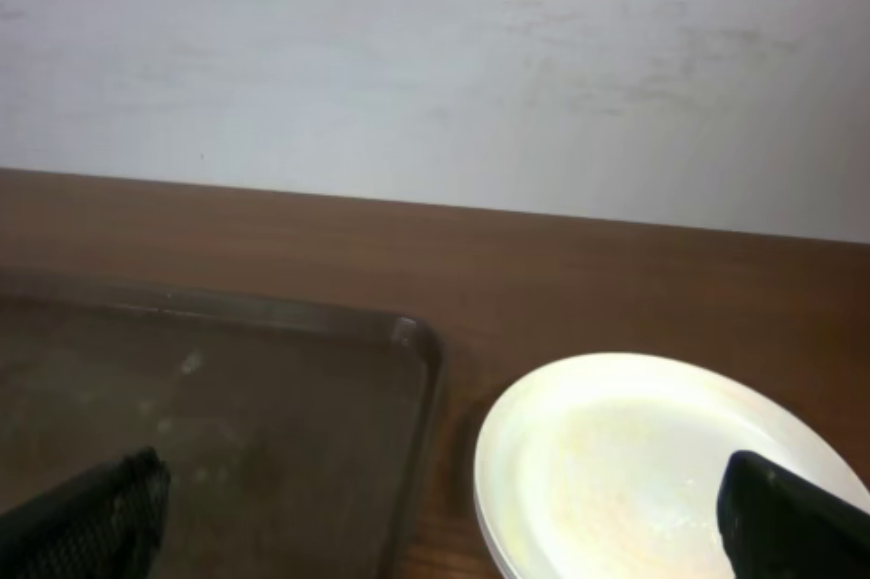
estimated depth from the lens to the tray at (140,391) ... 353 millimeters
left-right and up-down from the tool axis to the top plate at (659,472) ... 115 millimeters right, 156 millimeters down
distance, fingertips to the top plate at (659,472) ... 253 millimeters
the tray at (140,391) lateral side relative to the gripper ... left
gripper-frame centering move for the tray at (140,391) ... 184 millimeters left, 146 millimeters down
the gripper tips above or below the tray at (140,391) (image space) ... below
